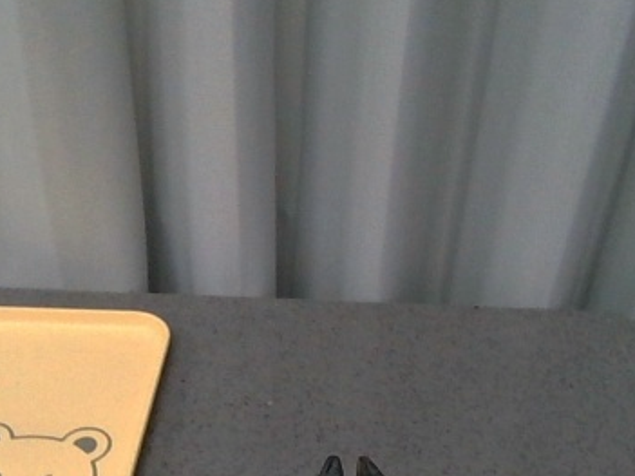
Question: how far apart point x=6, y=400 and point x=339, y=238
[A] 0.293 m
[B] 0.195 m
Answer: [A] 0.293 m

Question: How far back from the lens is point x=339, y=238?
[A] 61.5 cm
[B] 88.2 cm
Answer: [A] 61.5 cm

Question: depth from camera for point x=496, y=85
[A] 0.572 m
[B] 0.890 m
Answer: [A] 0.572 m

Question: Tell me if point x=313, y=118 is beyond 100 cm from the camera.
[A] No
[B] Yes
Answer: [A] No

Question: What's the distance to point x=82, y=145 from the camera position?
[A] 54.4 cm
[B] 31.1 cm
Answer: [A] 54.4 cm

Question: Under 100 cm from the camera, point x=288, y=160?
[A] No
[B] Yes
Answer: [B] Yes

